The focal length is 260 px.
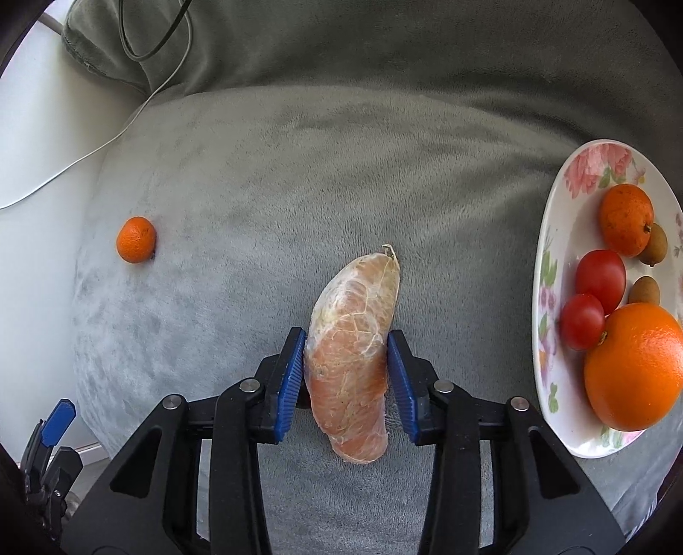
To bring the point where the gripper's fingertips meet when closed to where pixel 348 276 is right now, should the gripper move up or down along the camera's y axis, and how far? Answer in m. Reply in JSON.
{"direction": "up", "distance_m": 0.033}

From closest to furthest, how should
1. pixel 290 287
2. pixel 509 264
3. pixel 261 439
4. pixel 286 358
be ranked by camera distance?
pixel 261 439 → pixel 286 358 → pixel 509 264 → pixel 290 287

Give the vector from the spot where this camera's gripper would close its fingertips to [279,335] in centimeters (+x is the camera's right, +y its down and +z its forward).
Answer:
(-3.6, 0.0, 0.9)

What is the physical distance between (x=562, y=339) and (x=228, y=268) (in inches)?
7.32

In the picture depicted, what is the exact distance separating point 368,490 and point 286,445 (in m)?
0.06

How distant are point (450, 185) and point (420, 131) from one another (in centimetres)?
3.7

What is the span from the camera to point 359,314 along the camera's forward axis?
0.336ft

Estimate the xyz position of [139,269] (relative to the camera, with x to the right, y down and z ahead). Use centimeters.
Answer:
(-17.1, 0.0, 17.3)

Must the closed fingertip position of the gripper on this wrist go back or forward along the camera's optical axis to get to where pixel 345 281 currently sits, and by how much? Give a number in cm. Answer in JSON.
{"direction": "back", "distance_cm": 2.1}

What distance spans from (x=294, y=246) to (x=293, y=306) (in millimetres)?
33

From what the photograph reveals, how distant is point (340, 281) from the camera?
0.362ft

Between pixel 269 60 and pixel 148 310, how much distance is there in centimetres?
22.9

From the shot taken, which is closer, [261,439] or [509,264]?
[261,439]

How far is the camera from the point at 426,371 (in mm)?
84

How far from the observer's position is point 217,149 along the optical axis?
16.3 centimetres

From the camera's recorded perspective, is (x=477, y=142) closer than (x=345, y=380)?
No

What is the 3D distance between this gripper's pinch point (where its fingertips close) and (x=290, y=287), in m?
0.04

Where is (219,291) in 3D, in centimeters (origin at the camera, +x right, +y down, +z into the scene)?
(-7.7, 1.4, 15.1)

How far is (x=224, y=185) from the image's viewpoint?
158 mm

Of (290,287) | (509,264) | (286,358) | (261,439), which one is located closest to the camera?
(261,439)

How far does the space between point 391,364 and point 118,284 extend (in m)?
0.24

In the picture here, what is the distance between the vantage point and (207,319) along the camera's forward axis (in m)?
0.15

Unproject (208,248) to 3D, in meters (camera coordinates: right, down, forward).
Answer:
(-0.088, -0.014, 0.156)

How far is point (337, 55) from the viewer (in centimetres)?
14.8

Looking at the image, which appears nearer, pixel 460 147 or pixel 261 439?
pixel 261 439

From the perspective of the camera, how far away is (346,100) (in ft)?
0.47

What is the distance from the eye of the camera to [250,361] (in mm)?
141
